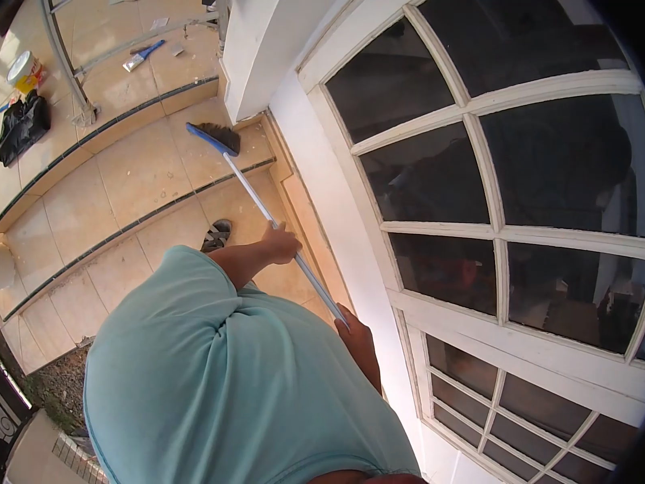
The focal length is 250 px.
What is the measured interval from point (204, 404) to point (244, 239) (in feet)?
3.877

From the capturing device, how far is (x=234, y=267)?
15.71 inches

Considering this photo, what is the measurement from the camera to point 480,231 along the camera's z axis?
0.381 metres

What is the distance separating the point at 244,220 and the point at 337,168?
73.1 cm

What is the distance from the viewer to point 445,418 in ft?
2.526

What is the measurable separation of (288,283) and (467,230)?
3.753ft

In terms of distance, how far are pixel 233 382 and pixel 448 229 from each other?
46.2 cm

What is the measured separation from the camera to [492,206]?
0.338m

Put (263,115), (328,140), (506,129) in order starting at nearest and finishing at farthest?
1. (506,129)
2. (328,140)
3. (263,115)

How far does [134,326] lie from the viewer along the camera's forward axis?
11.8cm

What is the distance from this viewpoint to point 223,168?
3.267 feet

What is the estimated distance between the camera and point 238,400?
4.91 inches

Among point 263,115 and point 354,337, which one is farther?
point 263,115

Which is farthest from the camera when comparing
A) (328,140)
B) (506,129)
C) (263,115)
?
(263,115)

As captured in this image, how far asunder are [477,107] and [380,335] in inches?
36.67

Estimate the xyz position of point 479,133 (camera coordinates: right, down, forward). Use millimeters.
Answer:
(247, -168, 304)

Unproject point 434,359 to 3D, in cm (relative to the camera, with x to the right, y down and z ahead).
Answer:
(112.6, 112.4, 206.7)

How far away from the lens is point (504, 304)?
38.5cm

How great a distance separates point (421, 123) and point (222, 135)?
0.866 m

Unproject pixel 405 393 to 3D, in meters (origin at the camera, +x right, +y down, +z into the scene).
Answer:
(0.426, 0.739, 1.016)

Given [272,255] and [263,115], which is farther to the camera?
[263,115]

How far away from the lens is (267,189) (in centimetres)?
127.1
